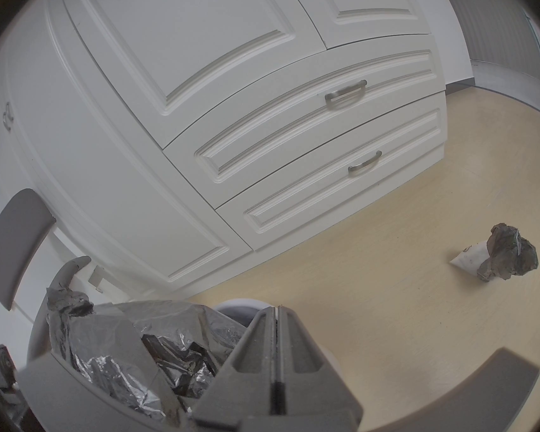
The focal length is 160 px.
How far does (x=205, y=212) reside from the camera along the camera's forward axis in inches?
15.64

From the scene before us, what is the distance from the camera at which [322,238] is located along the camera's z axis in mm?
499

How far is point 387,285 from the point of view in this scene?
0.304 meters

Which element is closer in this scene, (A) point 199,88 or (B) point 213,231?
(A) point 199,88

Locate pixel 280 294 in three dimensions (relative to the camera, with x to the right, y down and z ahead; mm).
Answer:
(31, 224, 437)

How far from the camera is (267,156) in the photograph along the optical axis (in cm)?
34.6

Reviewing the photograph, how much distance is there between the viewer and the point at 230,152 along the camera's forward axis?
0.328 metres

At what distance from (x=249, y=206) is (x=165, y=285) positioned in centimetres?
47.0

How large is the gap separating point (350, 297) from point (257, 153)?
0.391m

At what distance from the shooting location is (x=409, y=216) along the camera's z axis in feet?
1.251

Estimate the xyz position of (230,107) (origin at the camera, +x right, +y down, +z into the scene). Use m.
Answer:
(-0.077, -0.208, 0.279)

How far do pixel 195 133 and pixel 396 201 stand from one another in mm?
580

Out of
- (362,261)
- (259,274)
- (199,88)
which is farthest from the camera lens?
(259,274)

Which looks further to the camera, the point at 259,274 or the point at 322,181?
the point at 259,274

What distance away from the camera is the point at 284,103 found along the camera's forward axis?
0.290 metres

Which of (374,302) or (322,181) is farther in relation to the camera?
(322,181)

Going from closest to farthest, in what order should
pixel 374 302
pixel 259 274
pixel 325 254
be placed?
pixel 374 302 → pixel 325 254 → pixel 259 274

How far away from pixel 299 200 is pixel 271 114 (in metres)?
0.219

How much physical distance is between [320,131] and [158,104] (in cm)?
34.0

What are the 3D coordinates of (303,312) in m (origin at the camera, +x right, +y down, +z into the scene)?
(0.084, 0.242, 0.368)

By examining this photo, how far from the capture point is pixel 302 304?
38.4 centimetres

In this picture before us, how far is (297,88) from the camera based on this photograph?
0.902ft

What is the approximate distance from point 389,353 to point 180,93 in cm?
64.0
